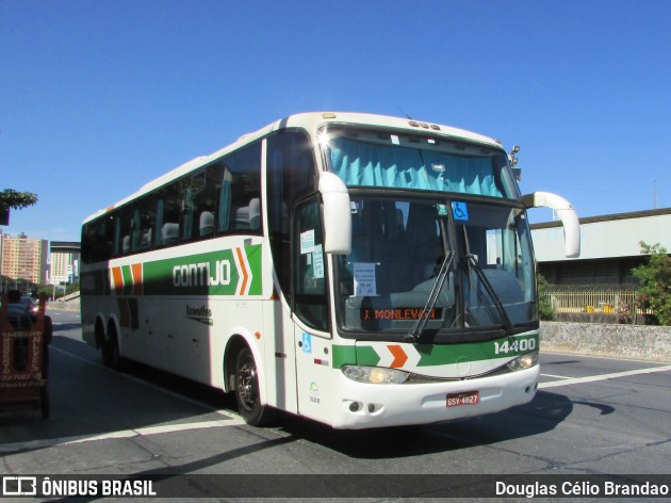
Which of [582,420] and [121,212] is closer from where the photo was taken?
[582,420]

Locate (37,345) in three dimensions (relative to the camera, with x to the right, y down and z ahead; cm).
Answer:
(-379, 120, 814)

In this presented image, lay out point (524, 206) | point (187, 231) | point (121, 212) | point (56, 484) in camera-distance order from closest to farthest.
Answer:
1. point (56, 484)
2. point (524, 206)
3. point (187, 231)
4. point (121, 212)

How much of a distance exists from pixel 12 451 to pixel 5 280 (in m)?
48.9

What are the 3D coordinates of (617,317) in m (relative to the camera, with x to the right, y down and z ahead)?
(10.23, 2.38, 23.20)

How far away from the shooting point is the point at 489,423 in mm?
7957

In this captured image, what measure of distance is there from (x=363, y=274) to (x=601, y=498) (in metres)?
2.72

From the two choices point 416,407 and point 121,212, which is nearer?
point 416,407

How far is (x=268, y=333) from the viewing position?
724 cm

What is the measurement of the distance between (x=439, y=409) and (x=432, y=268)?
1354 mm

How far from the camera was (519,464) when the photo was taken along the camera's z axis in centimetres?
611

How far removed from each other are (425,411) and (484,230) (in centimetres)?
202

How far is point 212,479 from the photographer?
5.71m

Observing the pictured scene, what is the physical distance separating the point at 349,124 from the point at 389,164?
583mm

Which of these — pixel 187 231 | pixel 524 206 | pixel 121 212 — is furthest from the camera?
pixel 121 212

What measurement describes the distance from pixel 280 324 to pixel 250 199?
1687 mm

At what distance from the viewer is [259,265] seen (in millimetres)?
7449

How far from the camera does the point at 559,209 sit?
23.8 ft

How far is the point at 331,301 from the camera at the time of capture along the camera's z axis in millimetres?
5988

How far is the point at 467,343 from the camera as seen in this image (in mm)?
6237

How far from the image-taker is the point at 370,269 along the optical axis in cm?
607

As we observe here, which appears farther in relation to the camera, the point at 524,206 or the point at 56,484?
the point at 524,206

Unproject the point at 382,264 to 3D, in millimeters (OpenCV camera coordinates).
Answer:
(455, 127, 6129)
